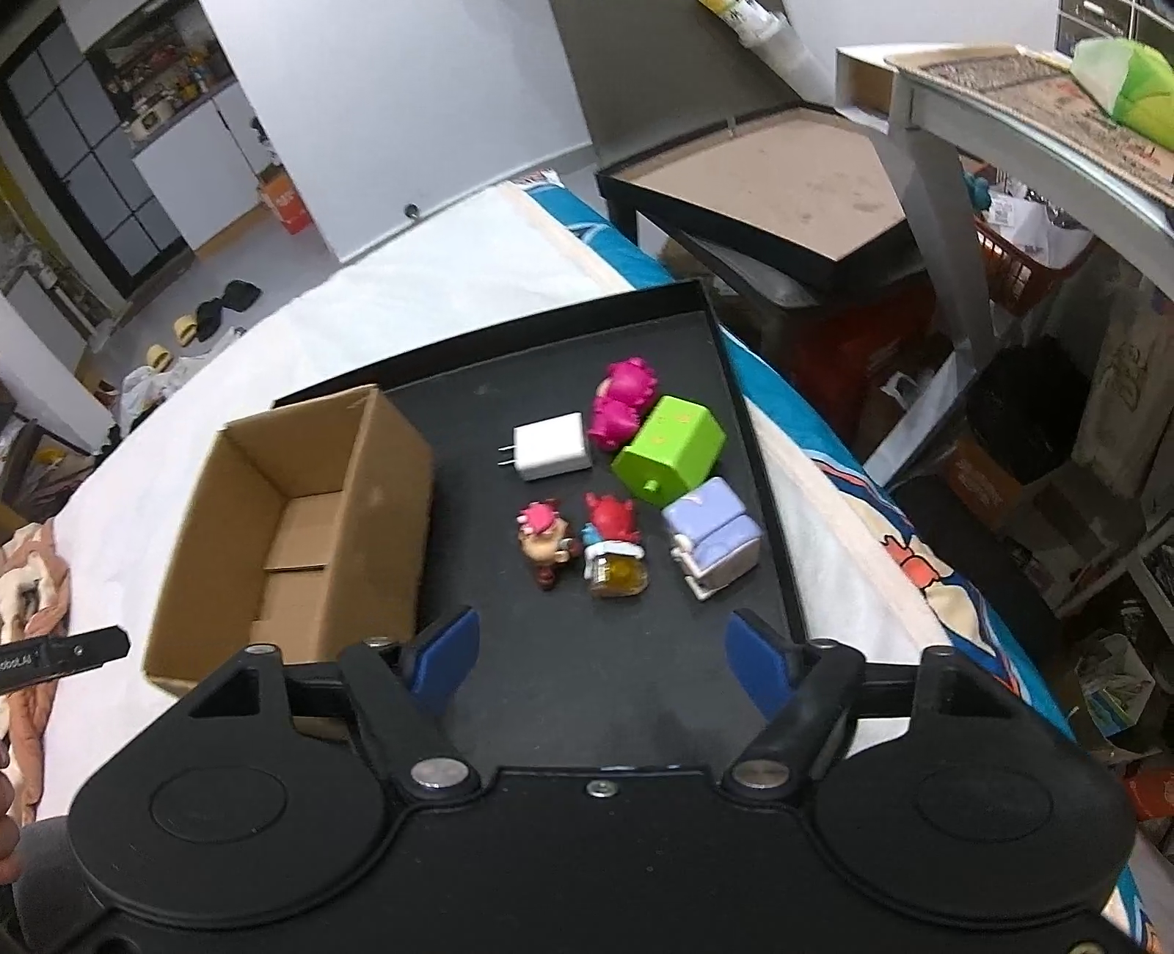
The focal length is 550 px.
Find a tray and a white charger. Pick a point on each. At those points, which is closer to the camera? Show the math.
Tray: at (587, 696), depth ≈ 29.6 cm
White charger: at (551, 445), depth ≈ 37.0 cm
Depths: 29.6 < 37.0
Closer: tray
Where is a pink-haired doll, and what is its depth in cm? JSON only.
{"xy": [544, 539], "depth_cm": 32.1}
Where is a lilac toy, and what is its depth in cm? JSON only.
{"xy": [710, 537], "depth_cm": 28.6}
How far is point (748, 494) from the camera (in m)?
0.34
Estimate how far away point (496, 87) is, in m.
1.28
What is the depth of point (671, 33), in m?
0.60
